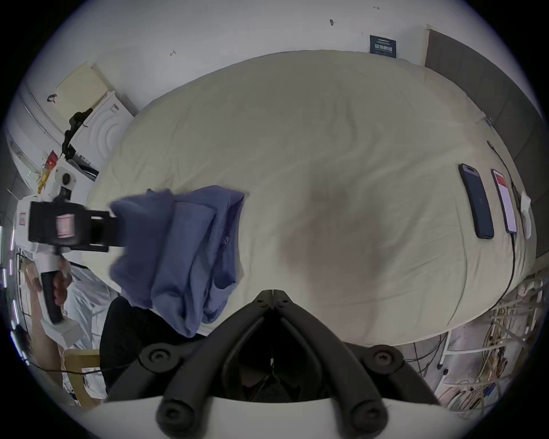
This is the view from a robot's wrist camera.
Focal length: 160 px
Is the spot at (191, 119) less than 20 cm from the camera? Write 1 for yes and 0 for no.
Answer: 0
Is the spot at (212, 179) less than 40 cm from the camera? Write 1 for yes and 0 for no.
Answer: 1
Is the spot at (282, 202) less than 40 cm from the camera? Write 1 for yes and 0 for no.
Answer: 1
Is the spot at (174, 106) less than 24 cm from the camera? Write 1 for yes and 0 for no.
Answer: 0
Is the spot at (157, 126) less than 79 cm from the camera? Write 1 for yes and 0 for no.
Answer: 1
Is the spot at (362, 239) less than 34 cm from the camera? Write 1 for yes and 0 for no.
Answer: 1
